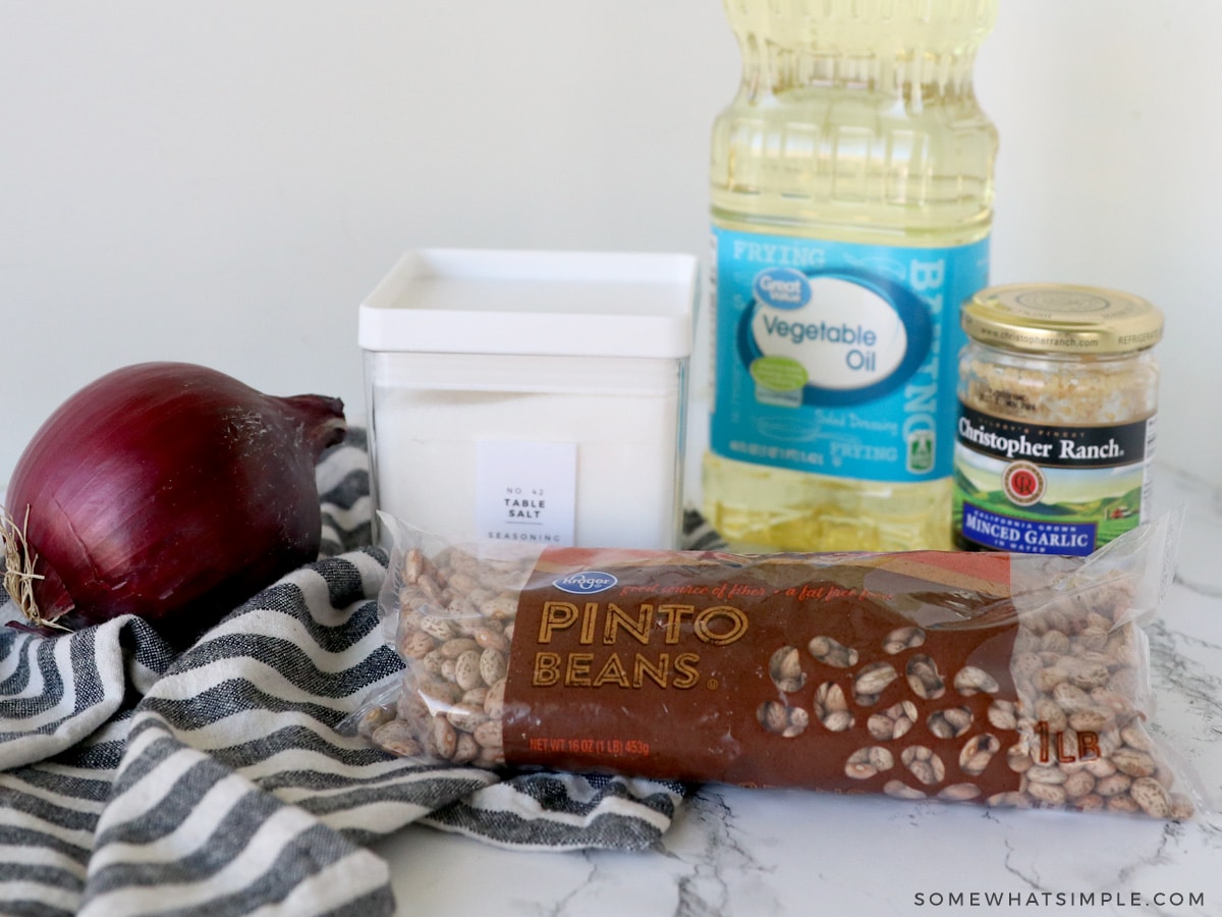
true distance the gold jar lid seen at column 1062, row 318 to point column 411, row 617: 22 centimetres
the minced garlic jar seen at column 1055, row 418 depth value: 61 centimetres
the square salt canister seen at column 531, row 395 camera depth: 62 centimetres
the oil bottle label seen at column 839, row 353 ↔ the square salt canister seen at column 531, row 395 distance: 12 centimetres
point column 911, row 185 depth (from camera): 67 centimetres
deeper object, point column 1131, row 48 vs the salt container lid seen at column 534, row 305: point column 1131, row 48
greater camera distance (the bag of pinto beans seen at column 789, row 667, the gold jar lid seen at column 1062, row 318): the gold jar lid
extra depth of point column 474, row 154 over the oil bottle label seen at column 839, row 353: 13 centimetres
